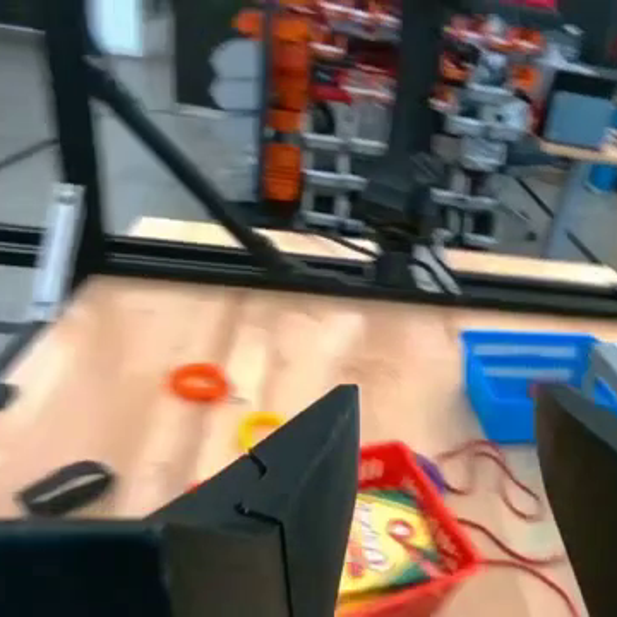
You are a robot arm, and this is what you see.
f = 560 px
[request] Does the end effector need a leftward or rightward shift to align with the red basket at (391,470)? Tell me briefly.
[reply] Left, that's it.
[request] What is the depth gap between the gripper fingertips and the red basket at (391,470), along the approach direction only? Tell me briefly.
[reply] Around 23.4 cm forward.
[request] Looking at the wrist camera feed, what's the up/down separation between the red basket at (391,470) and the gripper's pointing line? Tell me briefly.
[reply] Looks like 19.0 cm down.
